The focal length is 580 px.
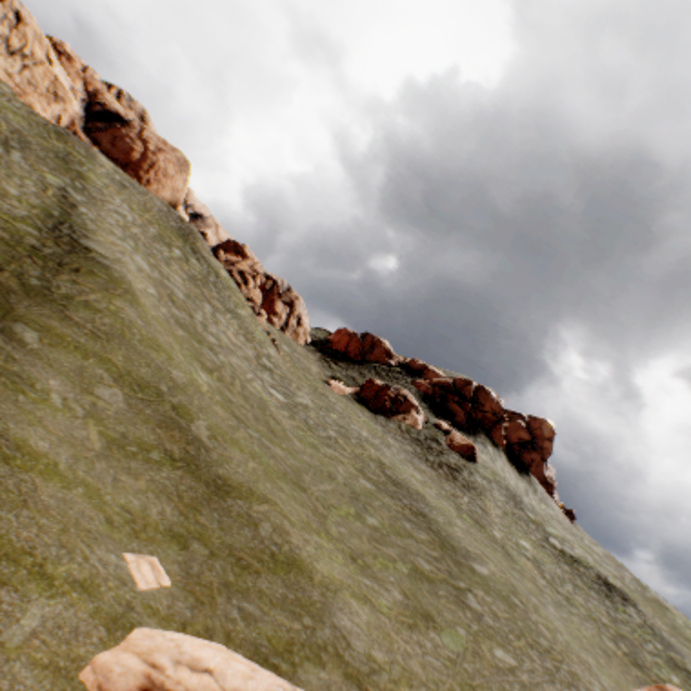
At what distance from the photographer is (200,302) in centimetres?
3658

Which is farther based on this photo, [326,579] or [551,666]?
[551,666]

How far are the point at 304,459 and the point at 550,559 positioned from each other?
23185 millimetres

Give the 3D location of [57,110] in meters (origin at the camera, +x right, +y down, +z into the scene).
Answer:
(-21.75, -17.76, 49.08)

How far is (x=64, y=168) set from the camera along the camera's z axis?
1497 inches

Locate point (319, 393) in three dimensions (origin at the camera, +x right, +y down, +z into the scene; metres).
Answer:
(-1.77, 3.80, 43.93)

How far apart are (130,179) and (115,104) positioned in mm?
10259

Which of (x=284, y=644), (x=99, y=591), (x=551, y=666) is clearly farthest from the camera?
(x=551, y=666)

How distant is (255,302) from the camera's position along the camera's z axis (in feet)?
167

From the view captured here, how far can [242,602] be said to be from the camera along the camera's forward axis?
13.5 meters

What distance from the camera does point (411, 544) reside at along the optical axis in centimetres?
2495

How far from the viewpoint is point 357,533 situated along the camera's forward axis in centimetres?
2267

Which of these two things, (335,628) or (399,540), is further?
(399,540)

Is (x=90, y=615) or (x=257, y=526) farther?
(x=257, y=526)

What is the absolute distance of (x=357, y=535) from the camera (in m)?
22.5

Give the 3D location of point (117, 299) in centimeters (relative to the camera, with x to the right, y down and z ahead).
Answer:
(-847, -161, 2328)

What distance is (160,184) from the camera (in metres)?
53.9

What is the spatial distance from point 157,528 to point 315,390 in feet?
99.0

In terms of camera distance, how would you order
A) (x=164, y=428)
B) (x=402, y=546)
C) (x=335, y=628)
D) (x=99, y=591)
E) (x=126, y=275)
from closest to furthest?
(x=99, y=591)
(x=335, y=628)
(x=164, y=428)
(x=402, y=546)
(x=126, y=275)

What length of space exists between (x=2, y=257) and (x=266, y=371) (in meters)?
17.9

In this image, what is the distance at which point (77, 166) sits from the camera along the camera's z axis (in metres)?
41.0

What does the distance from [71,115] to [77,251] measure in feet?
99.5

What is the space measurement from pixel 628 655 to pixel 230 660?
3093cm
